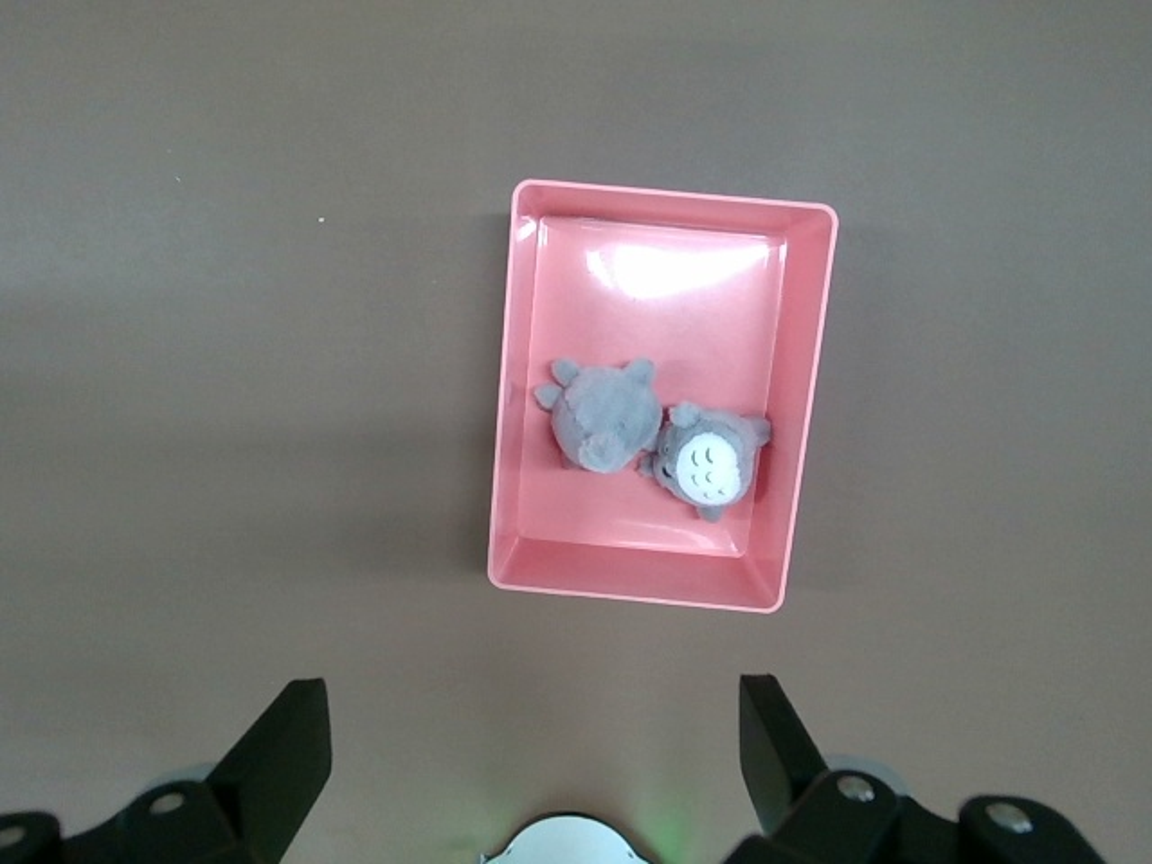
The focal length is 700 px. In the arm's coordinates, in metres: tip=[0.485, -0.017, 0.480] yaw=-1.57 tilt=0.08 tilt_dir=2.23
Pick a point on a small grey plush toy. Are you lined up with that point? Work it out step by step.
Small grey plush toy: pixel (605, 409)
Spot straight below the gripper: (592, 426)
Error right in the picture ≈ 0.011 m
Error up in the picture ≈ 0.013 m
Picture right, in the arm's axes = (cos(yaw), sin(yaw)) = (cos(-1.57), sin(-1.57)) = (0.001, -1.000)
Picture up, in the arm's axes = (-sin(yaw), cos(yaw)) = (1.000, 0.001)
Move = error right × picture right + error up × picture up = 0.011 × (0.001, -1.000) + 0.013 × (1.000, 0.001) = (0.013, -0.011) m
New position = tip + move = (0.485, -0.017) + (0.013, -0.011) = (0.498, -0.028) m
Length of the move = √(0.013² + (-0.011)²) = 0.017 m
Lined up (within 0.02 m)? 0.017 < 0.02, so yes
